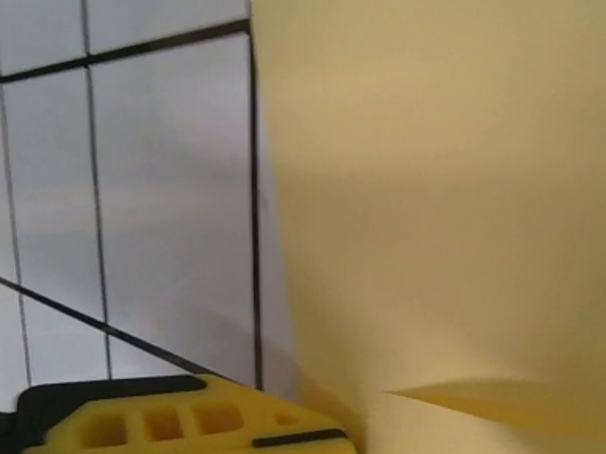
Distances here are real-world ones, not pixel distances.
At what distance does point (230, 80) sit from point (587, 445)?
12.6cm

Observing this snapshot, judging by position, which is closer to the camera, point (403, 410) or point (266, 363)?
point (403, 410)

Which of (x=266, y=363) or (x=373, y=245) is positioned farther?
(x=266, y=363)

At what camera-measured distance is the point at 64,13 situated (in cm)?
25.1

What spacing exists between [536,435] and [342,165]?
0.234 ft

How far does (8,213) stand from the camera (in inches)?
12.88

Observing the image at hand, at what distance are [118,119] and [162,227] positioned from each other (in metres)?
0.044

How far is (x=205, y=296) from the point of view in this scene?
19.1cm

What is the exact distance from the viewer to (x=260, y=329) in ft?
0.562

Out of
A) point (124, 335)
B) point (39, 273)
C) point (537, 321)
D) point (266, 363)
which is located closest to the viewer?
point (537, 321)

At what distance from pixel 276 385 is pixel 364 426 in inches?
1.31

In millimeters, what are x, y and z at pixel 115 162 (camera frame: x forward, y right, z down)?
(230, -66, -22)

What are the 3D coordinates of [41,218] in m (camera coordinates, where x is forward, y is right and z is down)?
(0.293, -0.117, -0.003)

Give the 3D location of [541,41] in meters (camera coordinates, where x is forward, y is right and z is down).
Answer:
(0.104, 0.040, -0.031)

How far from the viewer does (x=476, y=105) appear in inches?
4.49

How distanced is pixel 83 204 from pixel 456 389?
0.598 feet

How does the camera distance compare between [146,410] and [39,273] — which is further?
[39,273]

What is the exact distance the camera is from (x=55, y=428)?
0.129 m

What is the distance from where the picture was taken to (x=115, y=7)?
0.220 m

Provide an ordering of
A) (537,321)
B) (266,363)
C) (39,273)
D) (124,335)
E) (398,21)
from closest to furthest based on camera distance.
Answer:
(537,321), (398,21), (266,363), (124,335), (39,273)

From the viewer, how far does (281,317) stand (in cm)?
16.4

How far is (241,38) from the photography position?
0.550 feet

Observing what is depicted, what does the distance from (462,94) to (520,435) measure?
65mm
